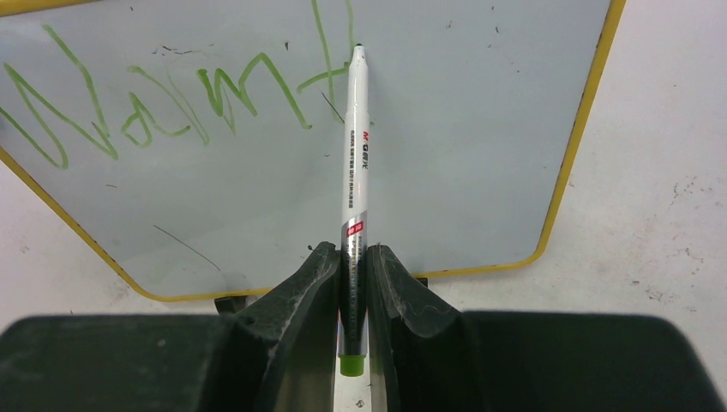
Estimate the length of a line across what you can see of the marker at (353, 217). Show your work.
Actual size ≈ 12.5 cm
Opposite edges: (352, 376), (355, 46)
Size in the image = √((355 - 352)² + (376 - 46)²) = 330 px
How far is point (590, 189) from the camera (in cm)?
30.2
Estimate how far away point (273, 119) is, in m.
0.180
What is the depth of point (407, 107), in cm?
17.7
